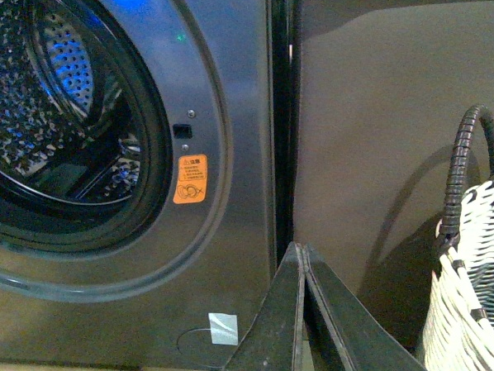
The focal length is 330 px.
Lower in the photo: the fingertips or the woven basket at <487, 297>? the woven basket at <487, 297>
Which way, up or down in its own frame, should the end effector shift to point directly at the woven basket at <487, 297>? down
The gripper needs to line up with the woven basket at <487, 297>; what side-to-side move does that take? 28.0 cm to the right
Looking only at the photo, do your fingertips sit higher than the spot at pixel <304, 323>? yes
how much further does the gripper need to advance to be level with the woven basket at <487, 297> 21.2 cm
